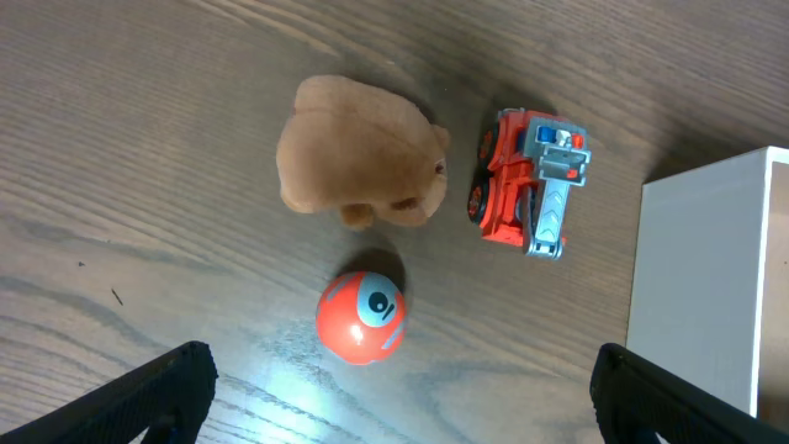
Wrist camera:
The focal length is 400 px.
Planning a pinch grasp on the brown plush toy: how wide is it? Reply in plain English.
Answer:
The estimated width of the brown plush toy is 10.1 cm.
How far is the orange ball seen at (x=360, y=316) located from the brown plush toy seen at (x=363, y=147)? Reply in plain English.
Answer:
The vector from the orange ball seen at (x=360, y=316) to the brown plush toy seen at (x=363, y=147) has a length of 9.7 cm.
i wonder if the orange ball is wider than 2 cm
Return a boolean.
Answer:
true
